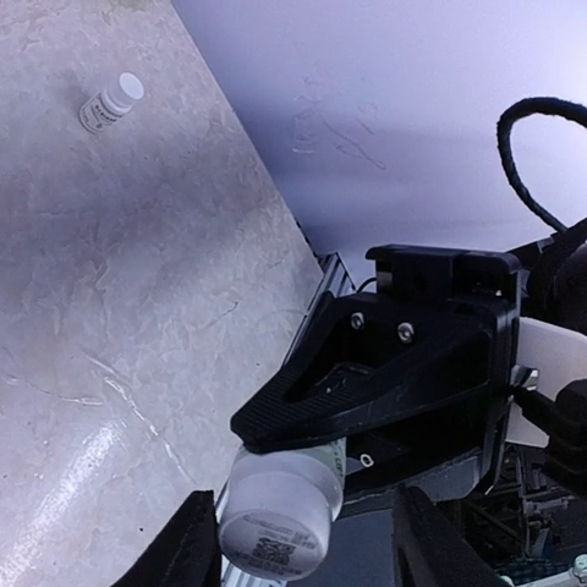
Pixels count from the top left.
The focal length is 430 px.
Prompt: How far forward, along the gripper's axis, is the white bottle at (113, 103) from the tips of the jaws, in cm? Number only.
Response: 30.1

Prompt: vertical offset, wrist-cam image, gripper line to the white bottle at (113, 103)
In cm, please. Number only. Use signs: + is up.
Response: 9.2

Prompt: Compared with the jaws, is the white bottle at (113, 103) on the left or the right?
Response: left

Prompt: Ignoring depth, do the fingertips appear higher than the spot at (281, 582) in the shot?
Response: yes

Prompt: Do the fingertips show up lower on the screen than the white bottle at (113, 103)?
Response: yes

